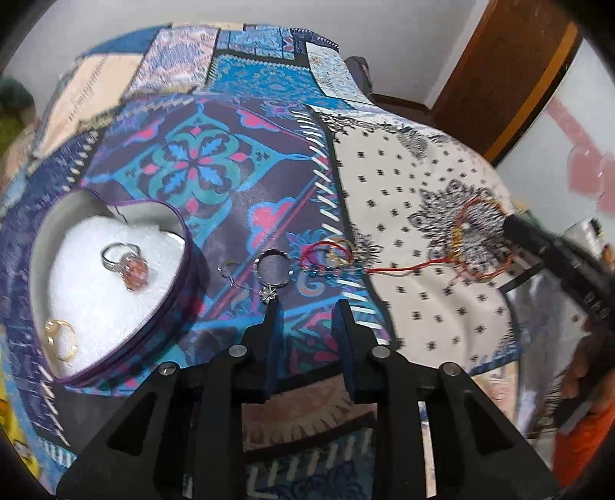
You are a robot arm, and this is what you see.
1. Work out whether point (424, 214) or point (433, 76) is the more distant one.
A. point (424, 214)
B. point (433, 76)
B. point (433, 76)
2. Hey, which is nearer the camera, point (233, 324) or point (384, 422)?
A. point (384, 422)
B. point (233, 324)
A. point (384, 422)
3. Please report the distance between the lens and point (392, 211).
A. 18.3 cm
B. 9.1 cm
A. 18.3 cm
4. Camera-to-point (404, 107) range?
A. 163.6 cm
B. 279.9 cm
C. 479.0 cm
A. 163.6 cm
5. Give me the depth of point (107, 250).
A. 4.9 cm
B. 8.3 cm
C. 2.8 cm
B. 8.3 cm
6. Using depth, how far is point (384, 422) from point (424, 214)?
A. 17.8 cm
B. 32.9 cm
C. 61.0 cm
A. 17.8 cm
